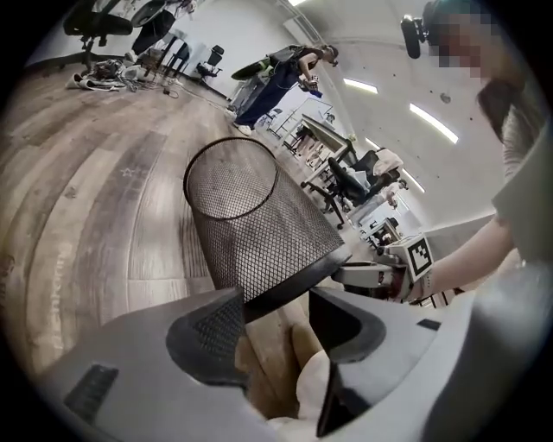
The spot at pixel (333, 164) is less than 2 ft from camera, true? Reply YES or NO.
NO.

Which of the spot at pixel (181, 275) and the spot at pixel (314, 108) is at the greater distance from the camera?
spot at pixel (314, 108)

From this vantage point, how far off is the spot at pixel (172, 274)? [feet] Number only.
0.6

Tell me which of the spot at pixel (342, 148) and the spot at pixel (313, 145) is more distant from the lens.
spot at pixel (313, 145)

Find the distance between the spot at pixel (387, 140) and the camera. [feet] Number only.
13.7

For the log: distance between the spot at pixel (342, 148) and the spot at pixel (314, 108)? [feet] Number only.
13.4

